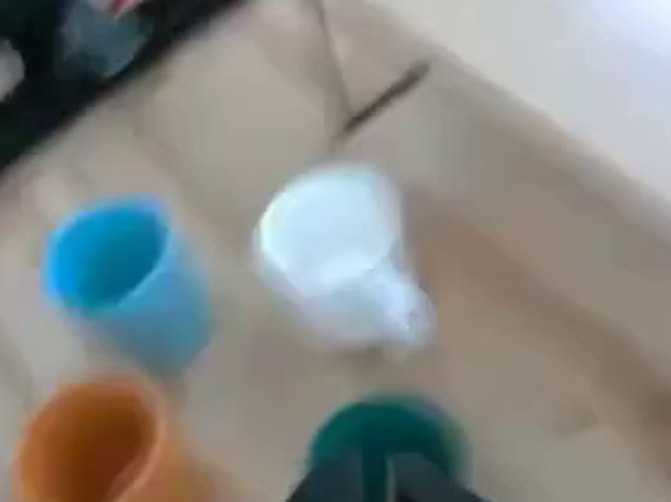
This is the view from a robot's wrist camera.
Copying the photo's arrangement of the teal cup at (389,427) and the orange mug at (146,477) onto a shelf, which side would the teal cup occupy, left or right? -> right
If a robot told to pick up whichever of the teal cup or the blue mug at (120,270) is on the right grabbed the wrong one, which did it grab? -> the blue mug
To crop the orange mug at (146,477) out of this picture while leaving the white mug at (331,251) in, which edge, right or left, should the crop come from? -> left
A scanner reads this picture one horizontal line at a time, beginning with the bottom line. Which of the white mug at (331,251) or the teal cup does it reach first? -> the teal cup
